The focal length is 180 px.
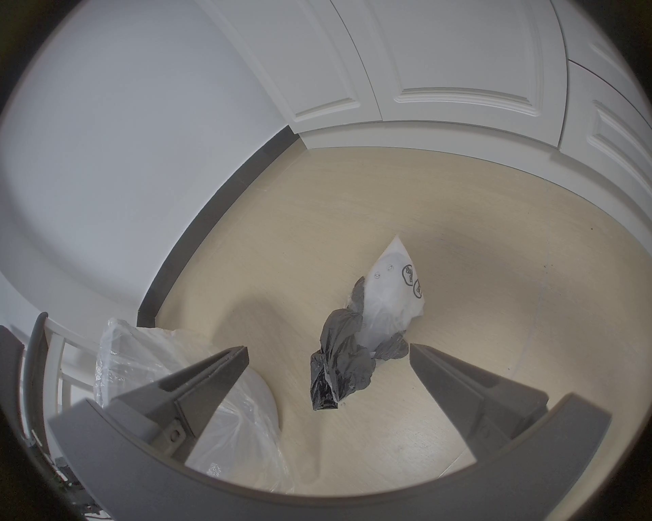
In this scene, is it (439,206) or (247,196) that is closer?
(439,206)

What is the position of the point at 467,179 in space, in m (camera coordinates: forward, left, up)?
(0.281, -0.291, 0.169)

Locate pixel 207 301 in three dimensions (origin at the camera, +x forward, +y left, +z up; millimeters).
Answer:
(459, 355, -119)

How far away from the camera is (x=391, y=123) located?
365 mm

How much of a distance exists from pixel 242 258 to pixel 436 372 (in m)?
0.506

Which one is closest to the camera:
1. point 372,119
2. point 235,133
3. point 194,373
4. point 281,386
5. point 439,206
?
point 194,373

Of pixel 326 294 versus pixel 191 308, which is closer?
pixel 326 294

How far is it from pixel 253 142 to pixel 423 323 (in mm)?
924

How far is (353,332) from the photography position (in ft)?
0.466

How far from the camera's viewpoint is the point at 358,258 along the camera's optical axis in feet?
1.011

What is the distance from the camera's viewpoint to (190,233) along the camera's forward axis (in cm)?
65.7

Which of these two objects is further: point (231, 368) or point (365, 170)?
point (365, 170)

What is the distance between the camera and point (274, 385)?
0.255 meters

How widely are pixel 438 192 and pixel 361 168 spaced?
22.6 cm

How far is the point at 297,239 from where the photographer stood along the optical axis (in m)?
0.406

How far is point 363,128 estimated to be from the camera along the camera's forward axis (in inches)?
16.98

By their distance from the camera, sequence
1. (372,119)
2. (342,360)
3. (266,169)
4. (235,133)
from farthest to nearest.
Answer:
1. (266,169)
2. (235,133)
3. (372,119)
4. (342,360)

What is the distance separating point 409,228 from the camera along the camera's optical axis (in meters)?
0.291

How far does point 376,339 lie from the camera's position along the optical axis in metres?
0.180

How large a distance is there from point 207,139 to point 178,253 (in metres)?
0.511

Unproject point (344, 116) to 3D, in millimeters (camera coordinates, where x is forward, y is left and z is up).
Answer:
(415, -53, 418)

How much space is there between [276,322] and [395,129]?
53.8 cm

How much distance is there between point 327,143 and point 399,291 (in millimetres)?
624
